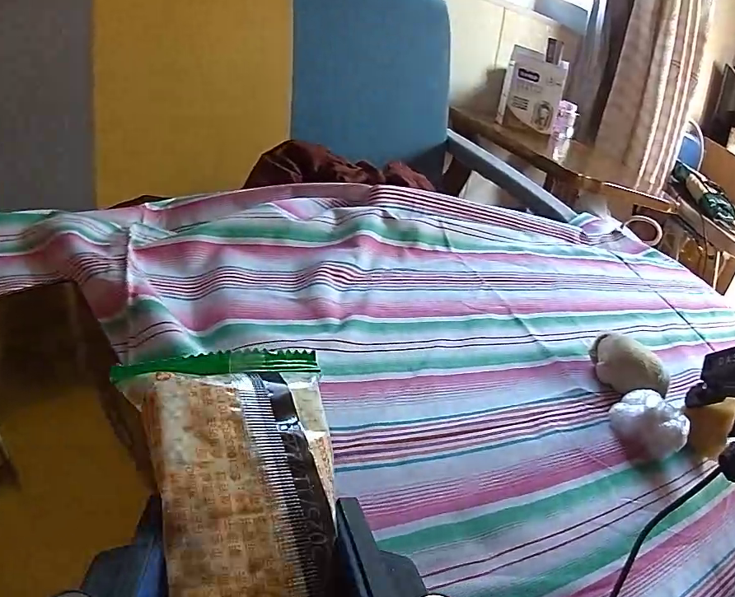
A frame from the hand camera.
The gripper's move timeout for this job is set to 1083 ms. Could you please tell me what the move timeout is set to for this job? The move timeout is set to 1083 ms.
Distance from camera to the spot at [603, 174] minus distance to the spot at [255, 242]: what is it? 70.7 cm
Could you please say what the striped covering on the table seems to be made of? Fabric.
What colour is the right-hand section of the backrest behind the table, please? Blue.
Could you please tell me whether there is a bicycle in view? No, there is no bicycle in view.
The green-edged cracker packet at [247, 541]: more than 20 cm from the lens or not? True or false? false
